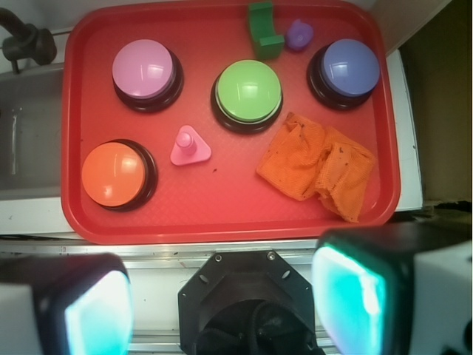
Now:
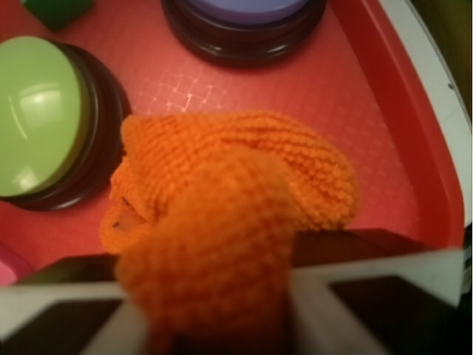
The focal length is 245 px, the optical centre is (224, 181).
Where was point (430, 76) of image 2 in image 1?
[405, 140]
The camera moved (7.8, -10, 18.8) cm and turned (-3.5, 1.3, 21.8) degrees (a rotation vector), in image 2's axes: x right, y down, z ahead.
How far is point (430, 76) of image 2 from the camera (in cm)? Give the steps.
Match in image 1: (405, 140)
Lens distortion: too large to triangulate
Depth ≈ 12.8 cm
